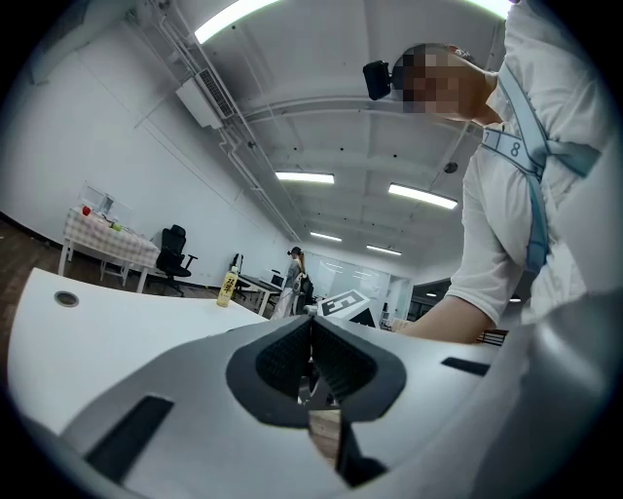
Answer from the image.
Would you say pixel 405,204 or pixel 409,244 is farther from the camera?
Of pixel 405,204 and pixel 409,244, the one farther from the camera is pixel 409,244.
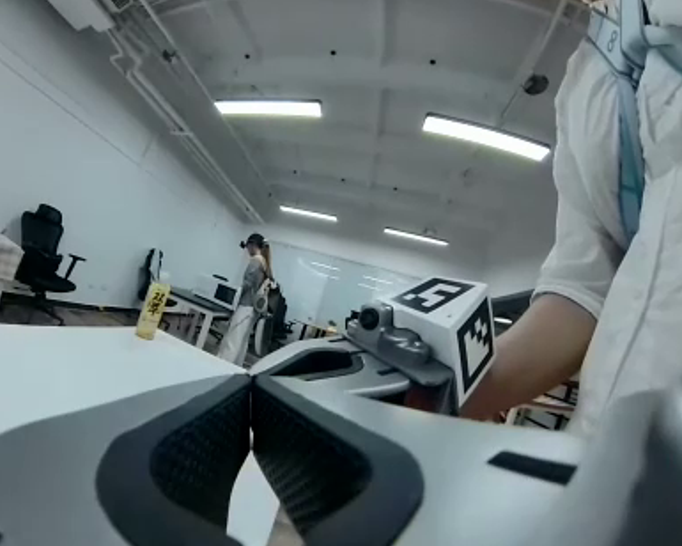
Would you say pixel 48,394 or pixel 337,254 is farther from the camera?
Of pixel 48,394 and pixel 337,254, the one farther from the camera is pixel 337,254.
